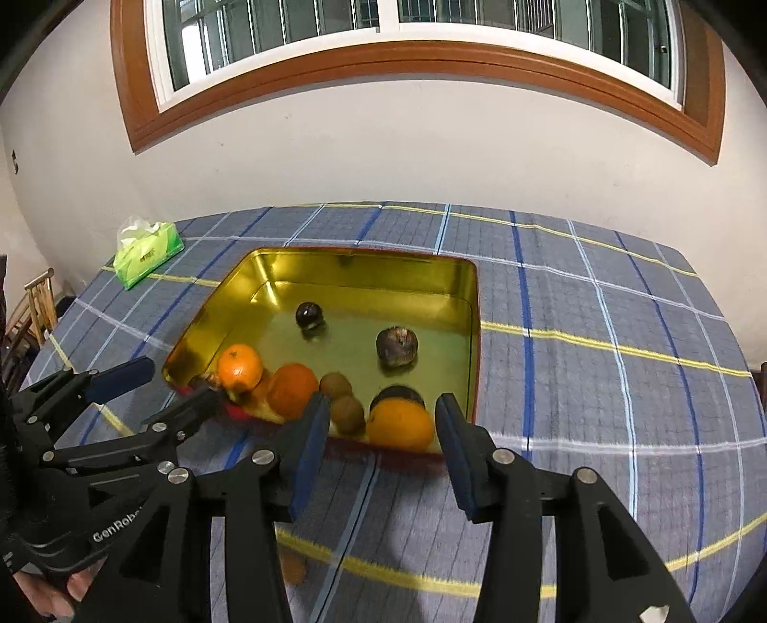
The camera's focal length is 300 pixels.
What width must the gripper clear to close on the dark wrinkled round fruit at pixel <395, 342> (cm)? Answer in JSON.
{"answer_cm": 3.3}
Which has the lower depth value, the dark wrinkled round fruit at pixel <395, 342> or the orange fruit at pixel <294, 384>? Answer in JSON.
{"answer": "orange fruit"}
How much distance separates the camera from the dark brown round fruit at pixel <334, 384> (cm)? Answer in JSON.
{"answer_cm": 20.7}
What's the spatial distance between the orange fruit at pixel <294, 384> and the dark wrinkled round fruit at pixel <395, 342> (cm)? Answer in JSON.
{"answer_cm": 8.5}
